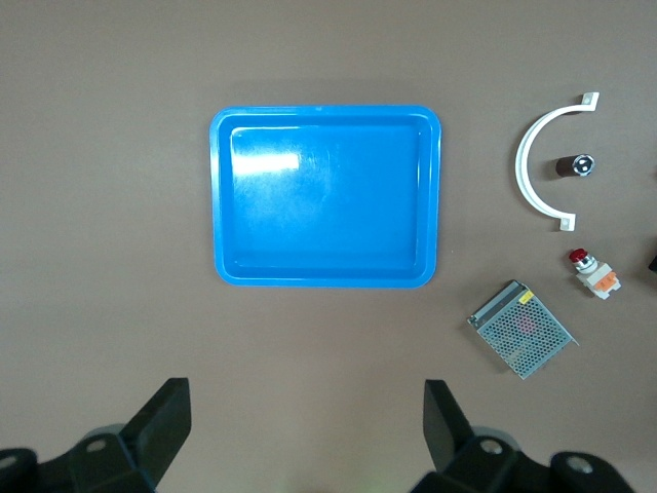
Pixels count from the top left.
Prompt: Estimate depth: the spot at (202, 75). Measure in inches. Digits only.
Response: 23.3

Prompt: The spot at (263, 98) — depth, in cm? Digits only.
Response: 59.3

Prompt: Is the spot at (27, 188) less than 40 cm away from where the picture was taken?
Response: Nope.

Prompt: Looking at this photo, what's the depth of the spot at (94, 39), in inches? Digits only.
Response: 23.2

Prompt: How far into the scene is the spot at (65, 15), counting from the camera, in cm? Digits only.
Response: 58.5

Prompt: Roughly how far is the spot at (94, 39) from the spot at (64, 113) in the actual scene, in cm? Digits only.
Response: 12.1

